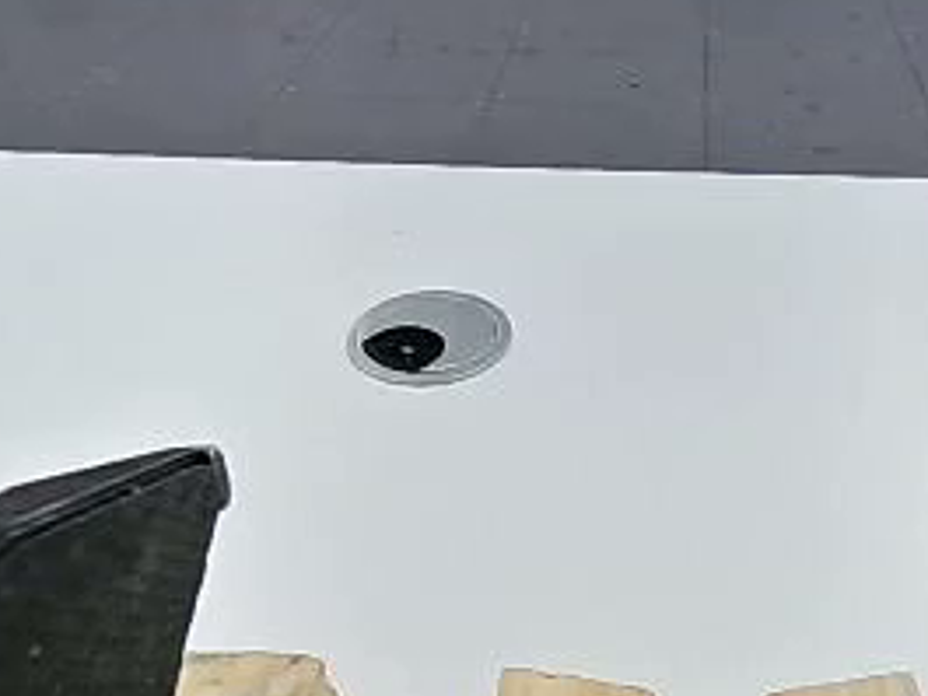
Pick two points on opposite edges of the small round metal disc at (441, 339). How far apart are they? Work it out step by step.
True span ~ 5.7 cm
Edge pixels: (351, 339), (509, 339)
Span in the image = 509 - 351 = 158 px
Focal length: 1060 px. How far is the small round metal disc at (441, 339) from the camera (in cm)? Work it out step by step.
Distance from the camera = focal length * true span / span in the image = 1060 * 5.7 / 158 = 38.2 cm
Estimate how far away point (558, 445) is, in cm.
33.6
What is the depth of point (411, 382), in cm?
36.2
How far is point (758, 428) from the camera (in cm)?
34.2
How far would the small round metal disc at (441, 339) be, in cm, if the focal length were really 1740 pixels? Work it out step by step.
Distance from the camera = focal length * true span / span in the image = 1740 * 5.7 / 158 = 62.8 cm
